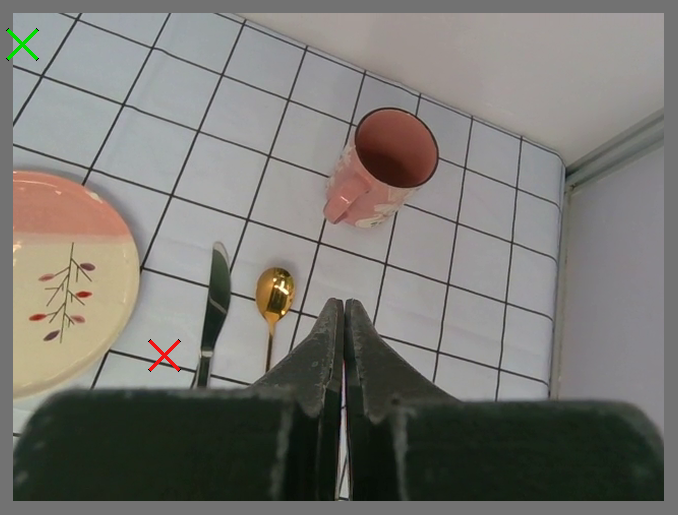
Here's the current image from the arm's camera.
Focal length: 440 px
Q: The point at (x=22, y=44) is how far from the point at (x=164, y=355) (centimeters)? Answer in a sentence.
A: The real-world distance between the point at (x=164, y=355) and the point at (x=22, y=44) is approximately 36.1 cm.
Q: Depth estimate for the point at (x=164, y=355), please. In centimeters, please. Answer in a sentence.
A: The range from the camera to the point at (x=164, y=355) is 41.9 cm.
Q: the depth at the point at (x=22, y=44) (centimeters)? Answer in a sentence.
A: The point at (x=22, y=44) appears at a camera distance of 46.4 cm.
